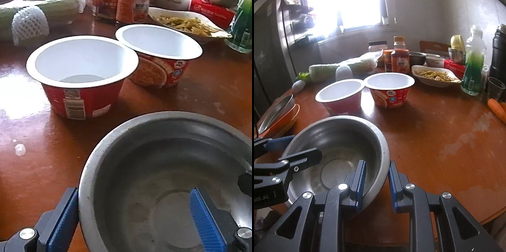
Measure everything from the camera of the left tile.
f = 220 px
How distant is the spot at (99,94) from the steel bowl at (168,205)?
roughly 0.106 m
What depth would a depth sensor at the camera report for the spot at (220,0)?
roughly 0.428 m
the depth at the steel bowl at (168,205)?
roughly 0.152 m
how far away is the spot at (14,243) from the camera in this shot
roughly 0.067 m
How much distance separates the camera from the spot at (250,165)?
roughly 0.148 m
